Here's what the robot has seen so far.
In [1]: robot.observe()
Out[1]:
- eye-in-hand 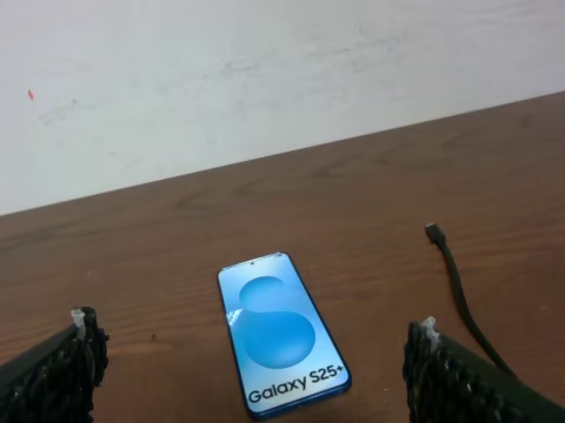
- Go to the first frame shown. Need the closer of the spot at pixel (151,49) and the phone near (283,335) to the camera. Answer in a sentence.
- That would be the phone near (283,335).
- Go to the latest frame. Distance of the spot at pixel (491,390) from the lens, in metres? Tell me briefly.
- Maybe 0.069 m.
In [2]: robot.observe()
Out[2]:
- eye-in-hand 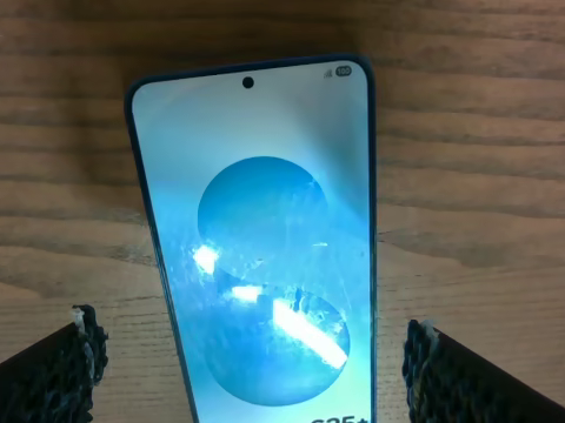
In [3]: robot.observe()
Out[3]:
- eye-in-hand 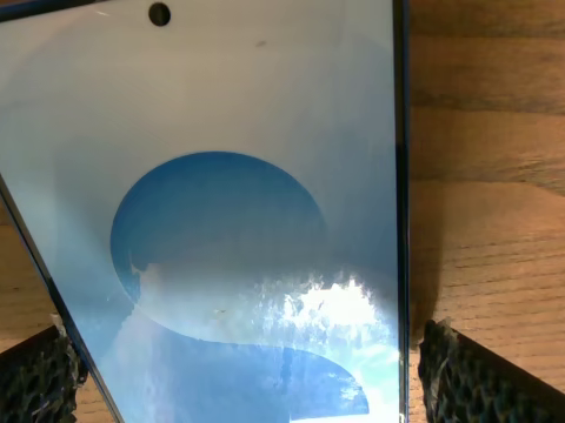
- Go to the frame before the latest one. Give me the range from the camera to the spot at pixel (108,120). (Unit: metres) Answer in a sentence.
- That's 0.119 m.
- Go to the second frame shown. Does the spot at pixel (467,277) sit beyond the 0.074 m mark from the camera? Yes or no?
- yes
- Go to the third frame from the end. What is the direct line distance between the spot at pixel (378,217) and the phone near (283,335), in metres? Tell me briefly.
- Roughly 0.193 m in a straight line.
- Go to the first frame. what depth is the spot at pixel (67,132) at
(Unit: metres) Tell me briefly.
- Looks like 0.532 m.
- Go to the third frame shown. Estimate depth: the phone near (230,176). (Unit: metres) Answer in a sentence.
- That's 0.076 m.
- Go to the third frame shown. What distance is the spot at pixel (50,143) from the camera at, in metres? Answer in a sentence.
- That's 0.070 m.
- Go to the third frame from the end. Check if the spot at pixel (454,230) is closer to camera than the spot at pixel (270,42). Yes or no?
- yes
